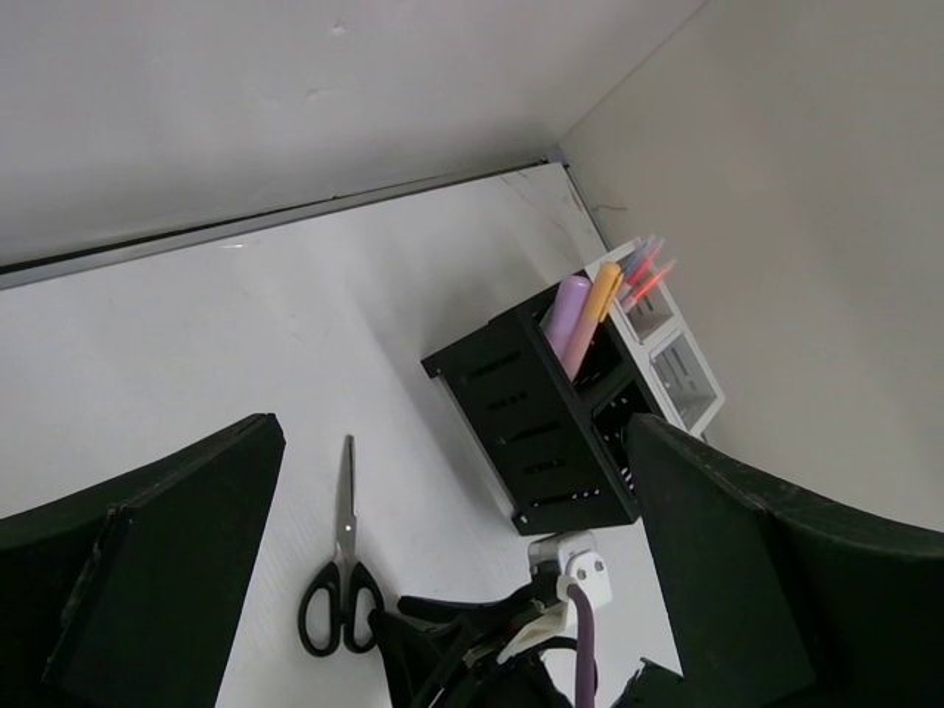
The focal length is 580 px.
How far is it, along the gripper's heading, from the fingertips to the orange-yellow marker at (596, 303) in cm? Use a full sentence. In the pointing direction, the distance still to close between the jaws and the orange-yellow marker at (596, 303) is 23.0 cm.
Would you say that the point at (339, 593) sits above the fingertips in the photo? No.
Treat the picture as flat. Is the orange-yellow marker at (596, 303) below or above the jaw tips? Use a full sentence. In the picture, the orange-yellow marker at (596, 303) is above the jaw tips.
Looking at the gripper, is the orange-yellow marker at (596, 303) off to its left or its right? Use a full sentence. To bring the tool in line with the orange-yellow marker at (596, 303), nudge it right.
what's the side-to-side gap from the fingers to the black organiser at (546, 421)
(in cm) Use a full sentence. The left/right gap between the gripper fingers and the black organiser at (546, 421) measures 6.2 cm to the right.
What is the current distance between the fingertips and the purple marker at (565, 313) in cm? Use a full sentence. The Euclidean distance from the gripper fingertips to the purple marker at (565, 313) is 30.8 cm.
